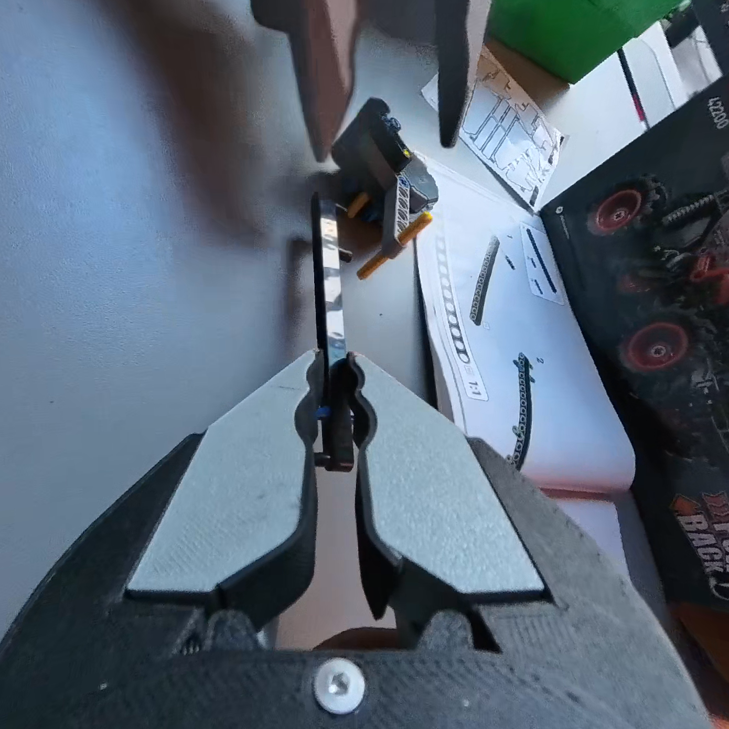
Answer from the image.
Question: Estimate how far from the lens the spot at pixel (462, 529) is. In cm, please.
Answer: approximately 7.3cm

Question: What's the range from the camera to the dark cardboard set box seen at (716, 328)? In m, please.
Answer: approximately 0.233m

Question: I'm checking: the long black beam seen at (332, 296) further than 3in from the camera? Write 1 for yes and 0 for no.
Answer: 1

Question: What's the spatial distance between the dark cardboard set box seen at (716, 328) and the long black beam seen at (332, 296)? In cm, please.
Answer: approximately 20.5cm

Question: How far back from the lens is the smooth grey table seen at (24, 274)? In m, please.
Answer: approximately 0.129m

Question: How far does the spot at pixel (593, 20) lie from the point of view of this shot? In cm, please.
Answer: approximately 36.2cm

